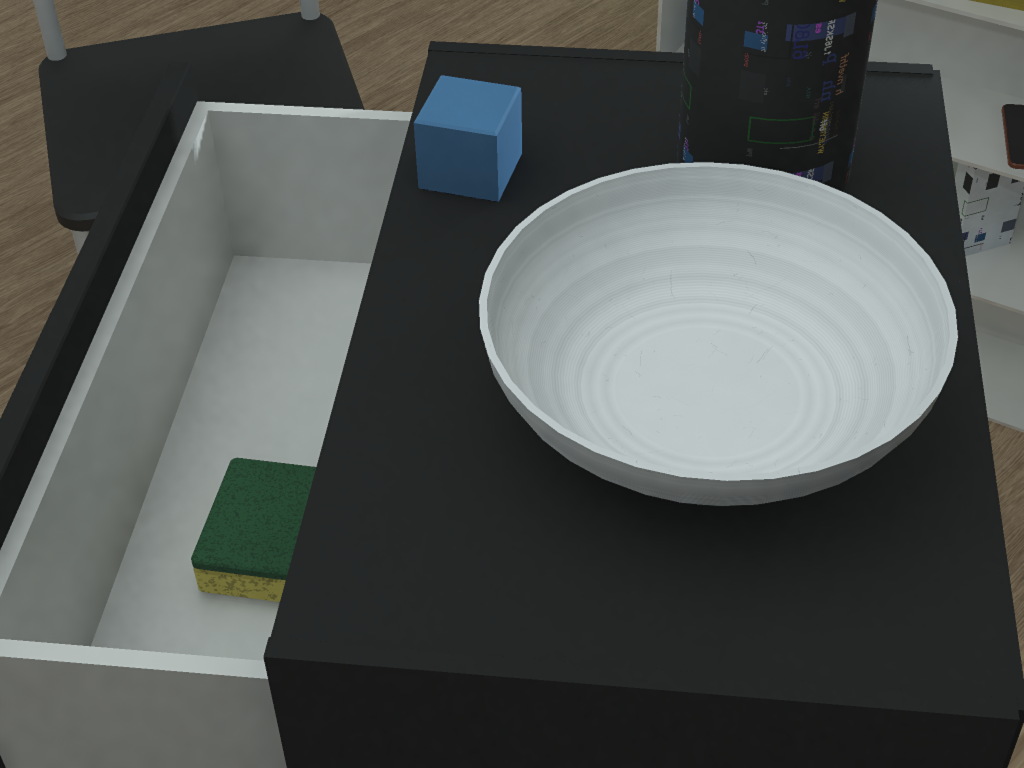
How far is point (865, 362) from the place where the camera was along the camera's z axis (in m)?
0.65

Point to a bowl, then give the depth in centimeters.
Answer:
[717, 331], 68.1 centimeters

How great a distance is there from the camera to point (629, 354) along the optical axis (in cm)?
67.2

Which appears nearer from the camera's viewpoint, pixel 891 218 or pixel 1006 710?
pixel 1006 710

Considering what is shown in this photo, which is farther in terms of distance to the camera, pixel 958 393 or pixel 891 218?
pixel 891 218

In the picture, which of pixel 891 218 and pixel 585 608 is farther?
pixel 891 218

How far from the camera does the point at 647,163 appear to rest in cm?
77.3

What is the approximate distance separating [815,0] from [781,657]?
26.8 centimetres

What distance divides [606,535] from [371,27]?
278.6cm

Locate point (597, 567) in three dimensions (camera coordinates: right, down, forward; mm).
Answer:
(32, 68, 596)

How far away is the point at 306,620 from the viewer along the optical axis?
1.905ft

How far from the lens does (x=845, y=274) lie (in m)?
0.68

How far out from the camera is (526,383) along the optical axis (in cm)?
63.6

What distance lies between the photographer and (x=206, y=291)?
892mm

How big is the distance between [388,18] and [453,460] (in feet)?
9.09

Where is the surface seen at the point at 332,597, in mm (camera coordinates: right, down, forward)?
(-66, 78, 588)

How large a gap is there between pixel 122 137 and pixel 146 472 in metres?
1.50

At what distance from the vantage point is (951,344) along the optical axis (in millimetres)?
605
